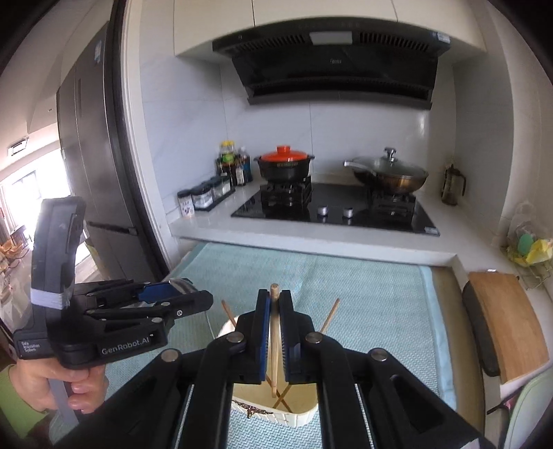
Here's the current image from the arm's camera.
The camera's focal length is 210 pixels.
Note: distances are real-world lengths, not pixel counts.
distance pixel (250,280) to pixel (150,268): 0.648 metres
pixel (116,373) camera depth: 0.308 metres
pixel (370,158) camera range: 0.733 metres
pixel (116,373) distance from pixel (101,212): 0.960 metres
